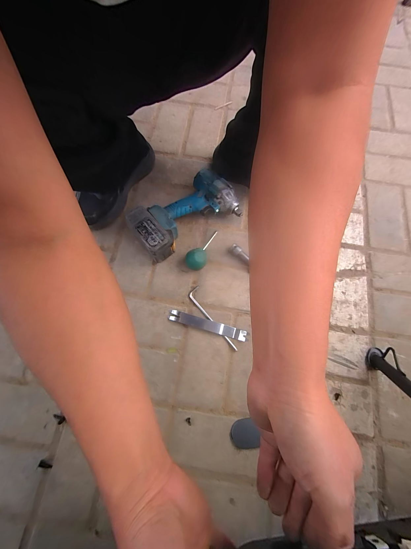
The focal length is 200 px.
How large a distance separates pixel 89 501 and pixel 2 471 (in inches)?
6.51

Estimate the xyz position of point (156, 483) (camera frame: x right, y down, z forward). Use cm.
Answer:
(-4.1, 17.5, 16.8)

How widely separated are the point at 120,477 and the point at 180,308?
0.975 feet

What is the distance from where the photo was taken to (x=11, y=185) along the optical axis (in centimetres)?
14.0

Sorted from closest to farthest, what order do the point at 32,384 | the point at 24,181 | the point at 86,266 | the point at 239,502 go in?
the point at 24,181
the point at 86,266
the point at 239,502
the point at 32,384

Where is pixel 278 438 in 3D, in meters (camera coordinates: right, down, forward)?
(0.053, 0.119, 0.146)

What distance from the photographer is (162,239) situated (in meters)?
0.41

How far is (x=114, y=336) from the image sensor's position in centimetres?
18.5

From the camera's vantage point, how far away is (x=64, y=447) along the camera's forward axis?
1.212ft

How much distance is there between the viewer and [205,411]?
0.39 metres

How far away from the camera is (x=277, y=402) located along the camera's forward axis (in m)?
0.15

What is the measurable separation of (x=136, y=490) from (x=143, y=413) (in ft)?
0.16

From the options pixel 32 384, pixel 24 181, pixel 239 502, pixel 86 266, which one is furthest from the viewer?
pixel 32 384

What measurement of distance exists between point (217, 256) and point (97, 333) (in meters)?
0.34

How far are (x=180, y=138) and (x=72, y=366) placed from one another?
24.16 inches

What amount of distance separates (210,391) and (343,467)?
305mm

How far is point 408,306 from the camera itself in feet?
1.46

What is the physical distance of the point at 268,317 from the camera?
0.16 meters

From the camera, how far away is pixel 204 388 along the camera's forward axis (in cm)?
40.1

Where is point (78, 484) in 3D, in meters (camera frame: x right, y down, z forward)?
(-0.225, 0.370, 0.354)

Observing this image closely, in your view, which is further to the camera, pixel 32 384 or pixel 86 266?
pixel 32 384

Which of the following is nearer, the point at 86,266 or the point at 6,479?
the point at 86,266

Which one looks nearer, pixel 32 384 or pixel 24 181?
pixel 24 181
